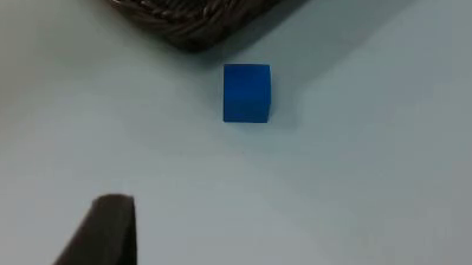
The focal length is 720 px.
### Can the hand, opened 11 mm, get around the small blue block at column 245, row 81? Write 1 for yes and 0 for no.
0

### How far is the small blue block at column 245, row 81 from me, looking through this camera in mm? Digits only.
451

